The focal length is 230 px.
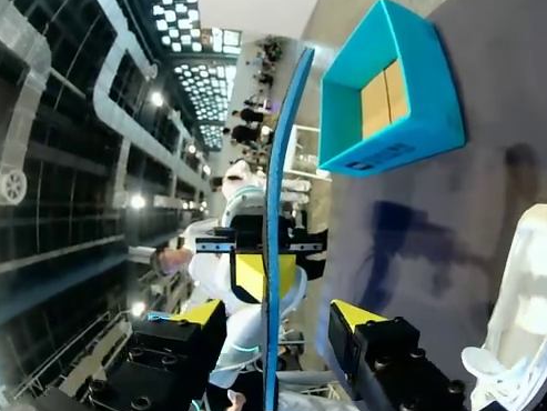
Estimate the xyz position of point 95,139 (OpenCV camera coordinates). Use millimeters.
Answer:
(-4170, -1605, 4172)

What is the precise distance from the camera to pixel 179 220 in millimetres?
7661

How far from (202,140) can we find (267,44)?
3.870 m

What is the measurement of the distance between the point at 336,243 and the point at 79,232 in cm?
562.9

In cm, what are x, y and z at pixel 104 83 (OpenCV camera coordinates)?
(-392.6, -288.1, 383.7)

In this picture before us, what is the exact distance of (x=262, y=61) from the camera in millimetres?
6144

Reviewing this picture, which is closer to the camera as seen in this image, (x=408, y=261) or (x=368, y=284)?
(x=408, y=261)

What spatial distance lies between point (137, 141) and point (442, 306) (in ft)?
23.477

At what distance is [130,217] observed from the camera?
5.810 m

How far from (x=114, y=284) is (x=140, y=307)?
1353 mm

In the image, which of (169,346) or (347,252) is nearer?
(169,346)

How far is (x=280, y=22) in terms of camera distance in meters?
4.495

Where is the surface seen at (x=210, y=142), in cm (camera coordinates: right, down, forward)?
(-216.0, -215.4, 760.4)

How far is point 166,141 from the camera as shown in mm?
7231

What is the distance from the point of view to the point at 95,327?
4.030 metres

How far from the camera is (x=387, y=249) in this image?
48.6 centimetres

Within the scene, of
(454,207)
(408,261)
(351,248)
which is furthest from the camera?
(351,248)

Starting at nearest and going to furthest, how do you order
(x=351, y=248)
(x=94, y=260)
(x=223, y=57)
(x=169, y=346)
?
(x=169, y=346) < (x=351, y=248) < (x=94, y=260) < (x=223, y=57)

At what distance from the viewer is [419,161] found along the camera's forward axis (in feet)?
1.314

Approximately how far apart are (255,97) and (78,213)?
584.5cm

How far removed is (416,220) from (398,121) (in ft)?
0.722

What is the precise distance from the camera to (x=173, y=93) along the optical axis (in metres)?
6.974

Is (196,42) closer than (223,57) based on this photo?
Yes
